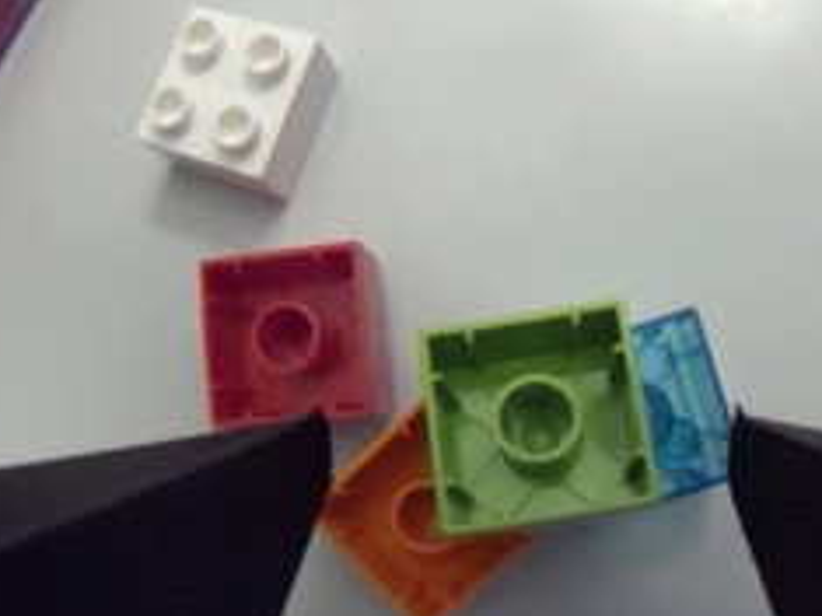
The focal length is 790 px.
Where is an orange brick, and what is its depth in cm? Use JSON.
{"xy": [414, 526], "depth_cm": 13.4}
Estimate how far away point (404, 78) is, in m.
0.171
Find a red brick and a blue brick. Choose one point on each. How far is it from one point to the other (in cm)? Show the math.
Red brick: pixel (292, 330), depth ≈ 14.5 cm
Blue brick: pixel (687, 400), depth ≈ 13.6 cm
Gap across the image ≈ 7.4 cm
Depth gap = 14.5 − 13.6 = 0.9 cm
Straight-line distance = √(gap across the image² + depth gap²) = √(7.4² + 0.9²) = 7.5 cm
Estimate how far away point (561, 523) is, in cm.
11.0
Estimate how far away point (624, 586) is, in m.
0.148
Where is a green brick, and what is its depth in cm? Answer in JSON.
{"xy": [533, 414], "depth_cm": 11.9}
